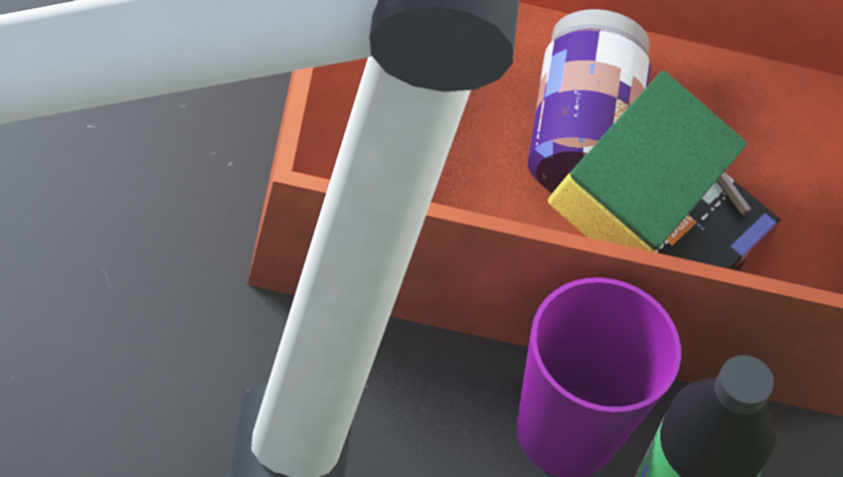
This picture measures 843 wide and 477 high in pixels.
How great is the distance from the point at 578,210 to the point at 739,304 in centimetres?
11.2

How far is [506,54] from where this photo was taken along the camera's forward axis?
1.450 metres

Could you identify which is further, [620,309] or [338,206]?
[620,309]

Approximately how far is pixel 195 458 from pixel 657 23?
44.1 centimetres

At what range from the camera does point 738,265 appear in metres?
2.088

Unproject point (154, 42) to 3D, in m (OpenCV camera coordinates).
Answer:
(-0.117, -0.086, 1.478)

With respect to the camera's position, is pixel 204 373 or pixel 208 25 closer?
pixel 208 25

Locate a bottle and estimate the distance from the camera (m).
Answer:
(717, 425), 1.863 m

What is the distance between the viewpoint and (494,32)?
1437 millimetres

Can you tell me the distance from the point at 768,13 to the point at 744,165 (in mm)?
99

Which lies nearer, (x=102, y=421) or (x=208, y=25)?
(x=208, y=25)

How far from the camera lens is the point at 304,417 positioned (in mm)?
1764

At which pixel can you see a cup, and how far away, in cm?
(597, 366), 201.5 cm

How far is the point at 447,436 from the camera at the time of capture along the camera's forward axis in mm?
2011

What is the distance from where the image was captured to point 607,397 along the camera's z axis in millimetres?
2027

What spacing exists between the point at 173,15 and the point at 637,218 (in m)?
0.570

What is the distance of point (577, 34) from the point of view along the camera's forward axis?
2100mm

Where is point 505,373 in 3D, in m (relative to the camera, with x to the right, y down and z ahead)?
(0.051, 0.082, 2.041)

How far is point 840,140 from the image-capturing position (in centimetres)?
216.9
